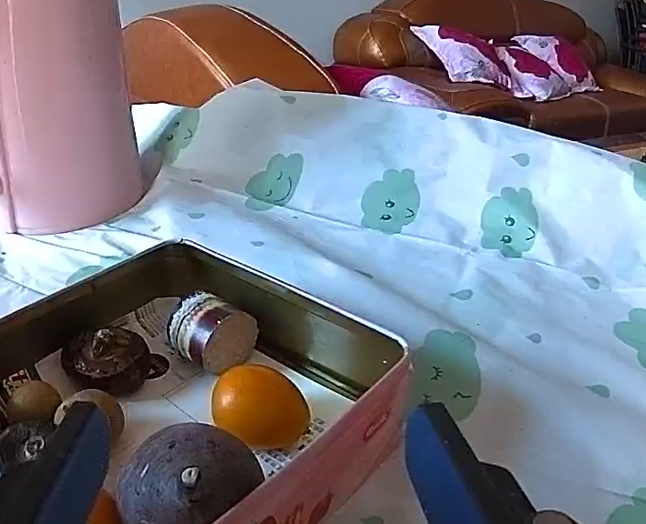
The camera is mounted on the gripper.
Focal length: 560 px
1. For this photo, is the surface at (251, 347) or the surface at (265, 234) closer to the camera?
the surface at (251, 347)
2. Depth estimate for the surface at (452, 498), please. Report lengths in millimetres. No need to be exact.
approx. 91mm
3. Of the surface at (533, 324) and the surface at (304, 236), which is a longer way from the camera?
the surface at (304, 236)
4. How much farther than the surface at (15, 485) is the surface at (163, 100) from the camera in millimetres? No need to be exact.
approx. 1339mm
